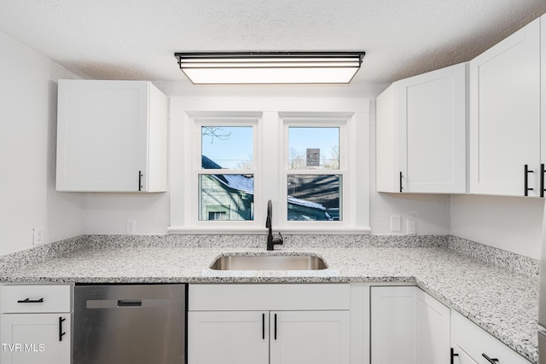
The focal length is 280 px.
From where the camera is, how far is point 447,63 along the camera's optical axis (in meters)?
1.96

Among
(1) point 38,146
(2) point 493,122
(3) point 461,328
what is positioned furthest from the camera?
(1) point 38,146

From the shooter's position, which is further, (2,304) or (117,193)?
(117,193)

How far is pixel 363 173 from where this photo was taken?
2264mm

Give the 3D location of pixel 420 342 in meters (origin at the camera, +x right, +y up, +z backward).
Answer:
(0.82, -0.89, -1.56)

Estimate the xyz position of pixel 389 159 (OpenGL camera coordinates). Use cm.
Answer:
(84, 16, -204)

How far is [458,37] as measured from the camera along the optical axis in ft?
5.29

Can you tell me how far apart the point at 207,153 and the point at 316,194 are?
0.99m

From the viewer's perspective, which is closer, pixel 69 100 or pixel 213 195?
pixel 69 100

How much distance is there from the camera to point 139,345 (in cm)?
157

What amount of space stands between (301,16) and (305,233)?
59.3 inches

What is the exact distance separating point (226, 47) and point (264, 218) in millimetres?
1289

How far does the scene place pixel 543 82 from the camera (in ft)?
3.85

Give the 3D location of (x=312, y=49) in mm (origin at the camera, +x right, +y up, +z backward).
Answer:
(246, 820, -1743)

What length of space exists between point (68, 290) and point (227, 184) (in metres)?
1.25

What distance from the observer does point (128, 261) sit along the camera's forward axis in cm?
185

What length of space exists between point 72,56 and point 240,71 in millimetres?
1121

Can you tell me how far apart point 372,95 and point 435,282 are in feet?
4.86

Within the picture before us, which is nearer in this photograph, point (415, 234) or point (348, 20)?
point (348, 20)

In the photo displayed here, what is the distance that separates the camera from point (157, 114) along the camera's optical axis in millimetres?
2084

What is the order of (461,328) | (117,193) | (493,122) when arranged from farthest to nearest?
1. (117,193)
2. (493,122)
3. (461,328)

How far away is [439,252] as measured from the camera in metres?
2.09

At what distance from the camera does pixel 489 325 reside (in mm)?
1042
